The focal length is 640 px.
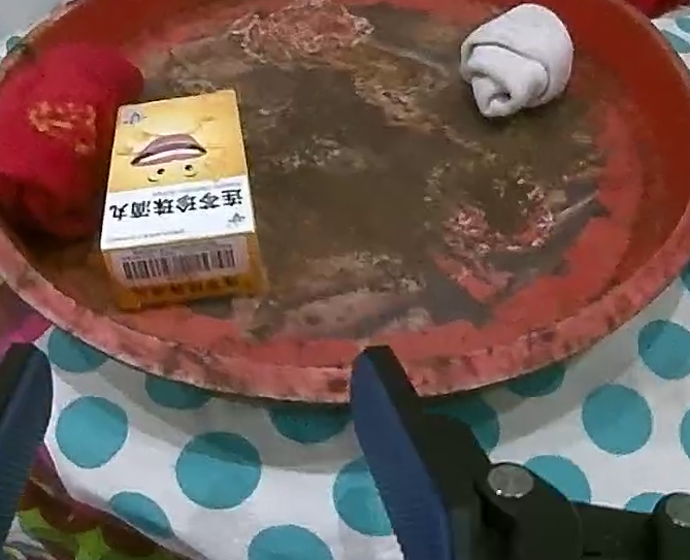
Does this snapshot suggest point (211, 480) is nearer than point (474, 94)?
Yes

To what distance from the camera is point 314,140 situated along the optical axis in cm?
27.5

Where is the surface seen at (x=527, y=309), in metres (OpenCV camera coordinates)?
(0.063, 0.011, 0.213)

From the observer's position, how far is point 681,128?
23.9cm

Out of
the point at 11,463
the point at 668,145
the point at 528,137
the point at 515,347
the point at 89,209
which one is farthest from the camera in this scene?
the point at 528,137

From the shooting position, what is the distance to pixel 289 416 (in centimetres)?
18.9

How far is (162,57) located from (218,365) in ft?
0.77

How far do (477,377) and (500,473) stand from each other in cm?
7.0

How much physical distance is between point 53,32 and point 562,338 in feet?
0.93

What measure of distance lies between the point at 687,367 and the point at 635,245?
55 mm

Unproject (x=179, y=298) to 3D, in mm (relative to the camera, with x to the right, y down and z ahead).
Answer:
(-56, 7, 213)

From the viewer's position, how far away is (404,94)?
298 millimetres

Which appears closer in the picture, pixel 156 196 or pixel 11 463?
pixel 11 463

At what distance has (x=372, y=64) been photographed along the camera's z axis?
0.32 meters

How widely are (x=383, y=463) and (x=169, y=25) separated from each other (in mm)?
326

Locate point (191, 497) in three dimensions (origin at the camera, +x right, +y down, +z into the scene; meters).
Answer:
(-0.041, 0.064, 0.172)

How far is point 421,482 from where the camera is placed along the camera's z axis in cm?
8.7

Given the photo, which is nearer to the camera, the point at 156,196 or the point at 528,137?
the point at 156,196

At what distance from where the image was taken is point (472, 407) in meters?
0.19

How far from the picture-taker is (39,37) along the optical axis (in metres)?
0.28

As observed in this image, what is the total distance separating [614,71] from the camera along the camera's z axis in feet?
0.98

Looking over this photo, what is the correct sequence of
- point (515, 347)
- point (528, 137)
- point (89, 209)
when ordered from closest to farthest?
1. point (515, 347)
2. point (89, 209)
3. point (528, 137)

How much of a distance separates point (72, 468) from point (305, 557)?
7.6 centimetres
